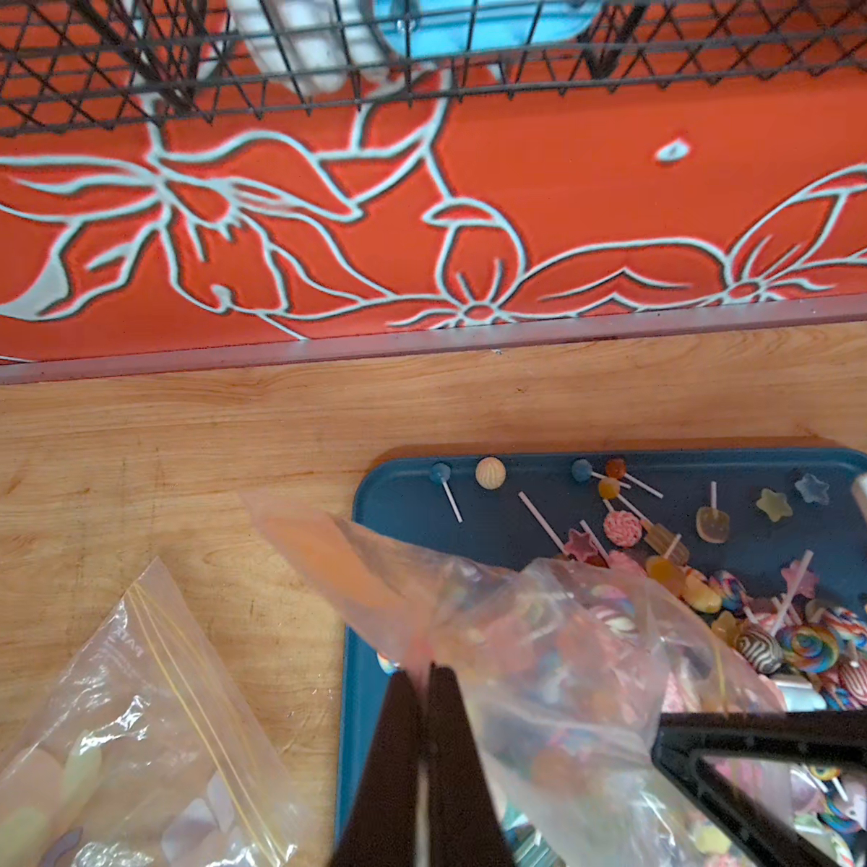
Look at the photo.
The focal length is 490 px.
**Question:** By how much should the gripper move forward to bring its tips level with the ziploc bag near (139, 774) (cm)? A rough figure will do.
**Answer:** The ziploc bag near (139, 774) is 11 centimeters ahead.

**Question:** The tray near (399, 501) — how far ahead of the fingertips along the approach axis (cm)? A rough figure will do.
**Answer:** Still 23 centimeters.

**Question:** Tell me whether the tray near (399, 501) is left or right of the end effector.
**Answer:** Confirmed: left.

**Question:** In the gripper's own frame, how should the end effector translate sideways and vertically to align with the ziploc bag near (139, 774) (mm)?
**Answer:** Move the gripper 164 millimeters to the left and 219 millimeters down.

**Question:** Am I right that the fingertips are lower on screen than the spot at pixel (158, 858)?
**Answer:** No.

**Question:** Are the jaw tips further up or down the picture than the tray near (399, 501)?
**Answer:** In the picture, the jaw tips appear further down.

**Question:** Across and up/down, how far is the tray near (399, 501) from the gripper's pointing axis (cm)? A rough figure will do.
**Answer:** To line the gripper up with the tray near (399, 501) in its own frame, it should move 1 centimeter to the left and 12 centimeters down.

